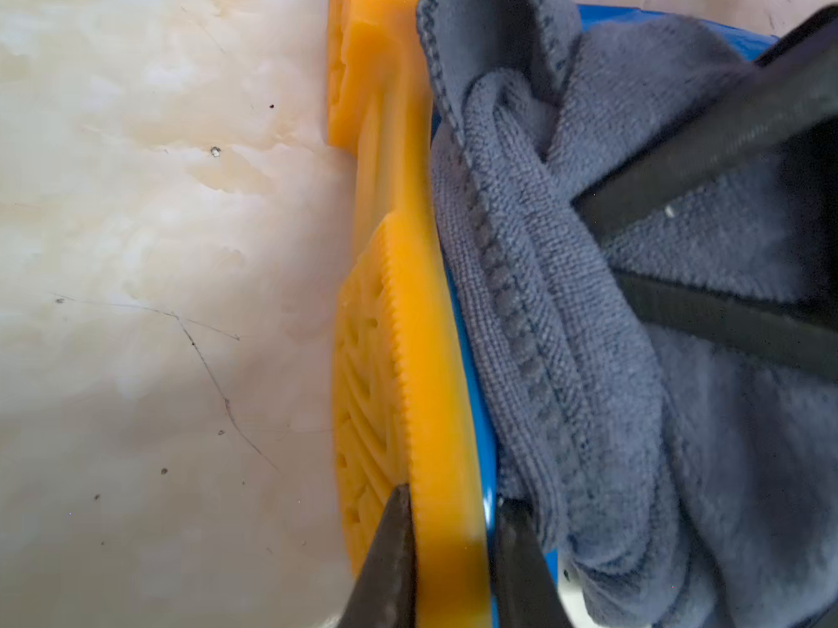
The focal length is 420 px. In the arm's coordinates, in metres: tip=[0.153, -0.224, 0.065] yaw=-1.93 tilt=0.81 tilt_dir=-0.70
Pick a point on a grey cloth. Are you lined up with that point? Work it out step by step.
Grey cloth: pixel (692, 464)
Going straight down, the gripper lands at: (444, 511)
Offset right in the image ≈ 0.050 m
Offset up in the image ≈ 0.009 m
Image right, in the arm's axes = (cos(yaw), sin(yaw)) = (cos(-1.93), sin(-1.93)) = (-0.352, -0.936)
Image up, in the arm's axes = (-sin(yaw), cos(yaw)) = (0.936, -0.352)
Move = offset right × image right + offset up × image up = 0.050 × (-0.352, -0.936) + 0.009 × (0.936, -0.352) = (-0.009, -0.050) m
Goal = tip + move = (0.153, -0.224) + (-0.009, -0.050) = (0.144, -0.274) m
Length of the move = √((-0.009)² + (-0.050)²) = 0.051 m
Lined up (within 0.02 m)? 0.051 ≥ 0.02, so no
